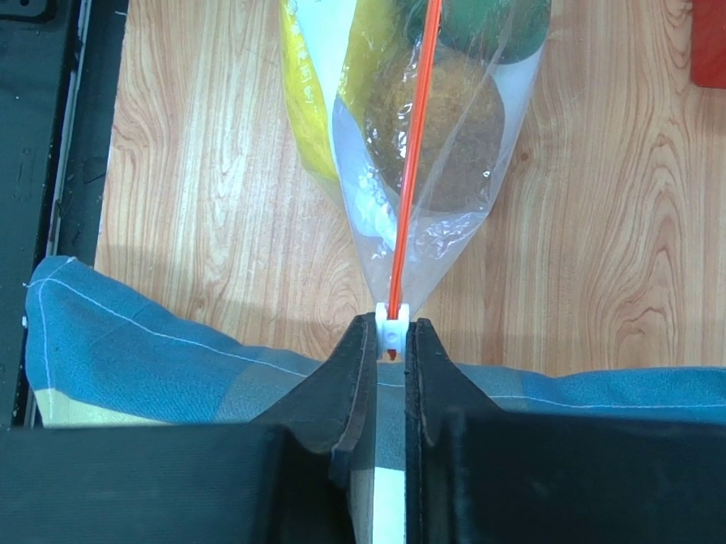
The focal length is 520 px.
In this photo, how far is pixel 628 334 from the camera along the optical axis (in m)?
0.327

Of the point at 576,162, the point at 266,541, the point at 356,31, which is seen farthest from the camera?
the point at 576,162

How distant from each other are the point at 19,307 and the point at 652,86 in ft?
1.468

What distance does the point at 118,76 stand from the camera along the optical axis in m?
0.368

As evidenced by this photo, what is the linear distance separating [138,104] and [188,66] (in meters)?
0.042

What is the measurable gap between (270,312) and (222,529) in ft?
1.038

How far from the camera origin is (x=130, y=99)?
14.25 inches

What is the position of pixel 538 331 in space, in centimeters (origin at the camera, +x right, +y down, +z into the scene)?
(11.3, 3.8, 33.1)

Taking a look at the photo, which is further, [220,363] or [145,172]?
[145,172]

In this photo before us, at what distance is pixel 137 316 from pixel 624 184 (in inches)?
12.13

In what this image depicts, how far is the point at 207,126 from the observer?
0.357 metres

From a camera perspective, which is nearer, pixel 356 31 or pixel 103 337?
pixel 356 31

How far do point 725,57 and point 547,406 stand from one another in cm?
23.9

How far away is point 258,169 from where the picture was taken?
0.352 m

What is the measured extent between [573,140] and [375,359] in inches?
11.34

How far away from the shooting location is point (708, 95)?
1.111ft

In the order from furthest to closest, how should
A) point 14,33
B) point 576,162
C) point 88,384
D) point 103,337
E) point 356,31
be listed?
point 14,33 > point 576,162 > point 103,337 > point 88,384 > point 356,31

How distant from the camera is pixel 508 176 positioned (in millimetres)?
341

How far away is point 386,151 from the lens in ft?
0.516

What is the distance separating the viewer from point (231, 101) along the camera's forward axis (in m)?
0.357

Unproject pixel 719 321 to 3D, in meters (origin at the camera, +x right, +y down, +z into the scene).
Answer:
(0.231, 0.032, 0.325)

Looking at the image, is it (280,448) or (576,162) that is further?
(576,162)

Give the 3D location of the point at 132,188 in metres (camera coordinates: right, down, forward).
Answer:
(-0.154, -0.056, 0.356)
